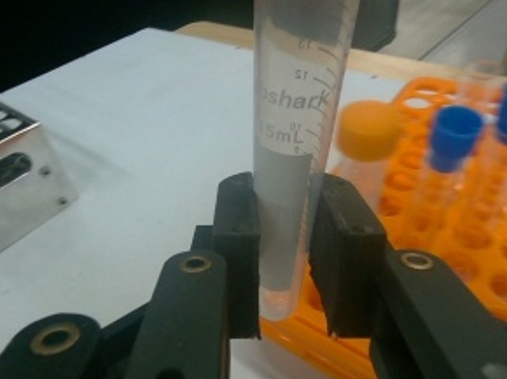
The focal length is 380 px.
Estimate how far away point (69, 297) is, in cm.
24.8
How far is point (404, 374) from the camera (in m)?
0.068
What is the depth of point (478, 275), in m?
0.172
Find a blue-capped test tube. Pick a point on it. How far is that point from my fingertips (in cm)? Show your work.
Where the fingertips would meet: pixel (284, 231), depth ≈ 11.2 cm
Blue-capped test tube: pixel (460, 124), depth ≈ 12.8 cm
Ahead = object depth − fingertip depth = 12.8 − 11.2 = 1.6 cm
Right of the fingertips ≈ 6.1 cm
Down from the fingertips ≈ -3.5 cm
Straight-line distance = √(ahead² + right² + down²) = √(1.6² + 6.1² + (-3.5)²) = 7.2 cm
